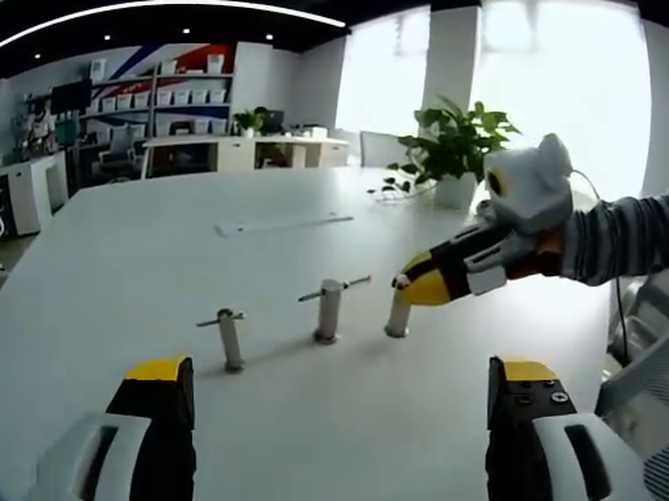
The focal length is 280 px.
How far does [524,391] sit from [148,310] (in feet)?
1.12

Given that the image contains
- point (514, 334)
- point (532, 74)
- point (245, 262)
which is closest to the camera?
point (514, 334)

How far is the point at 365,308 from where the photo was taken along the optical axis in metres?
0.33

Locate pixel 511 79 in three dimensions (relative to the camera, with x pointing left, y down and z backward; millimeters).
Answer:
(-1638, -1550, -1818)

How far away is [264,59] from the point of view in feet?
14.82

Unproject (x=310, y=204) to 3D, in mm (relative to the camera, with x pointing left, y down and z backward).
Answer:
(61, -115, -690)

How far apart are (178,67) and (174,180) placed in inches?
197.07

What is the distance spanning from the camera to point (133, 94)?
330.8 cm

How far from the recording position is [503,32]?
5.511 feet

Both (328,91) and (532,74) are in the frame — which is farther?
(328,91)

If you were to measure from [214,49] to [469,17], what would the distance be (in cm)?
459.9

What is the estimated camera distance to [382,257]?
46.3cm

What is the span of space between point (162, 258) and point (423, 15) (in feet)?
12.60

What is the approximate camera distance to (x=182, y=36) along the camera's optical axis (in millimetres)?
3495

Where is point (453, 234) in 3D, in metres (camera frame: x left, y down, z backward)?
(-0.280, -0.035, -0.614)

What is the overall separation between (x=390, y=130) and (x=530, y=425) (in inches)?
148.33

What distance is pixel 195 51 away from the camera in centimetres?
385.3

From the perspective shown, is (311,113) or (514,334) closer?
(514,334)

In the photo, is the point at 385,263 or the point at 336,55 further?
the point at 336,55

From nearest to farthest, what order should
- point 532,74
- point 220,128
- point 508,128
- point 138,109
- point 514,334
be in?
point 514,334
point 508,128
point 532,74
point 138,109
point 220,128

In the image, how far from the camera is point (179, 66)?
3826 mm

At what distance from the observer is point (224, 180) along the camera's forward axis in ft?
2.76

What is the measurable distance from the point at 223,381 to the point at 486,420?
0.23 metres
